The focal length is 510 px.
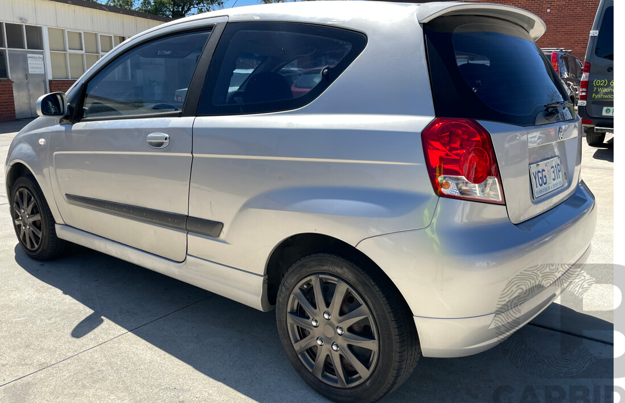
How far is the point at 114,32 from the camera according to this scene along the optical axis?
2049 centimetres

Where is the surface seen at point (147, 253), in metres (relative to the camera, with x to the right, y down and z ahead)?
(-1.01, 0.32, 3.11)

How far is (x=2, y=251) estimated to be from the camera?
172 inches

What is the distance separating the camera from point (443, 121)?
6.42ft

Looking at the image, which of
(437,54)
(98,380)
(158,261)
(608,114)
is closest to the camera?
(437,54)

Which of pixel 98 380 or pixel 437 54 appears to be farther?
pixel 98 380

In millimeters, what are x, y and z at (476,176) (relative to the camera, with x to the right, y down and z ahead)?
(614, -95, 1942)

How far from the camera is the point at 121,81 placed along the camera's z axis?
3330 mm

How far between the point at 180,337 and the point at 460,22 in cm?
222

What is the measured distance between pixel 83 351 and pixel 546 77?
111 inches

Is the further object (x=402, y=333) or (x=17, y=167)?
(x=17, y=167)

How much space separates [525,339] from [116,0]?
50032mm

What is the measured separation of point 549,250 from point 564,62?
12038mm

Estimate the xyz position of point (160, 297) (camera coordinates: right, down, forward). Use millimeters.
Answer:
(-1047, 662, 3503)

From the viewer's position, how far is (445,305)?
1960 millimetres

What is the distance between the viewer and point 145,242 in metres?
3.09

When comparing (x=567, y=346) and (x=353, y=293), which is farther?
(x=567, y=346)

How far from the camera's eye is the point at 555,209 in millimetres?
2348

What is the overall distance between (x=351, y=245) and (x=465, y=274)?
1.52ft

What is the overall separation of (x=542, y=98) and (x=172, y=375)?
2243 mm

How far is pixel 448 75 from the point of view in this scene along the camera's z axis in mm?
2041

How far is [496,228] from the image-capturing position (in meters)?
1.96

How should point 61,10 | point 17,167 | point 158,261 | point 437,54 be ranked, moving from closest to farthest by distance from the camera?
1. point 437,54
2. point 158,261
3. point 17,167
4. point 61,10
